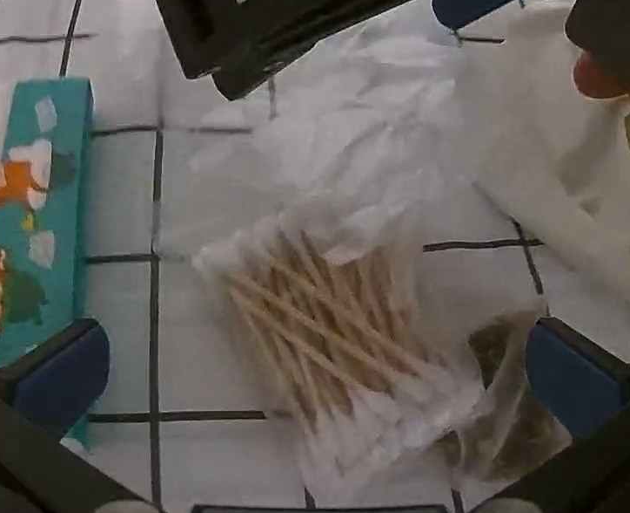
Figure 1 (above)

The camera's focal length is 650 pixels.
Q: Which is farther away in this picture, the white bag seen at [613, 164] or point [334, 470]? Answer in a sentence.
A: Ranking the white bag seen at [613, 164] and point [334, 470] by depth, the farther comes out as the white bag seen at [613, 164].
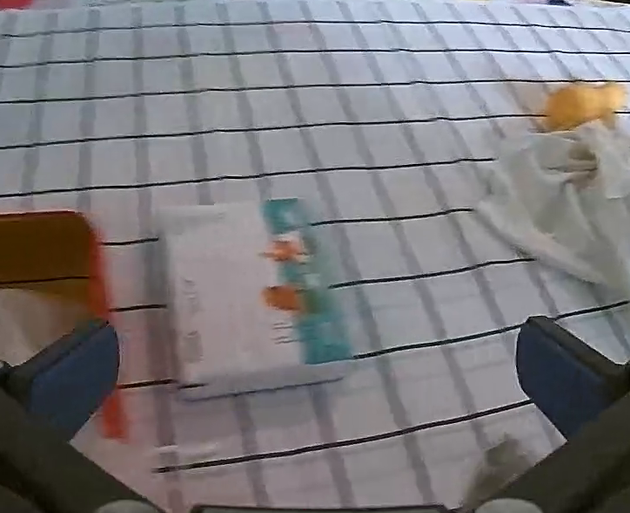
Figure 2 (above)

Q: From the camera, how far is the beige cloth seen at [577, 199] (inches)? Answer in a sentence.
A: In camera coordinates, the beige cloth seen at [577, 199] has a depth of 16.1 in.
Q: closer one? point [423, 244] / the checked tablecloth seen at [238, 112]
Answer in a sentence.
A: Of point [423, 244] and the checked tablecloth seen at [238, 112], the one in front from the camera's view is point [423, 244].
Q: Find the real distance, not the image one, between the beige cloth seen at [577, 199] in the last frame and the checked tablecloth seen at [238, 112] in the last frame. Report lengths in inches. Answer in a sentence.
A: In the real scene, the beige cloth seen at [577, 199] in the last frame and the checked tablecloth seen at [238, 112] in the last frame are separated by 9.6 in, point to point.
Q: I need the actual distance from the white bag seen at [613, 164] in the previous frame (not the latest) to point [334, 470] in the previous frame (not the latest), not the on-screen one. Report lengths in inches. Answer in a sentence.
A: The direct distance between the white bag seen at [613, 164] in the previous frame (not the latest) and point [334, 470] in the previous frame (not the latest) works out to 5.3 in.
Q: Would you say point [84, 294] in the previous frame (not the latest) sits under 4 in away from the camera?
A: No.
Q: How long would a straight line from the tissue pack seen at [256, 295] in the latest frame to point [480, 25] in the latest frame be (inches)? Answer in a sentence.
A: In the real scene, the tissue pack seen at [256, 295] in the latest frame and point [480, 25] in the latest frame are separated by 15.8 in, point to point.
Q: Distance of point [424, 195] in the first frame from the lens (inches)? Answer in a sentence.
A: Seen from the camera, point [424, 195] in the first frame lies at a depth of 8.1 in.
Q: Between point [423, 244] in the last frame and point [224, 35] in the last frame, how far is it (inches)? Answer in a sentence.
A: distance from point [224, 35] in the last frame to point [423, 244] in the last frame is roughly 10.1 in
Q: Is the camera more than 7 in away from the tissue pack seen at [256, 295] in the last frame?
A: Yes.
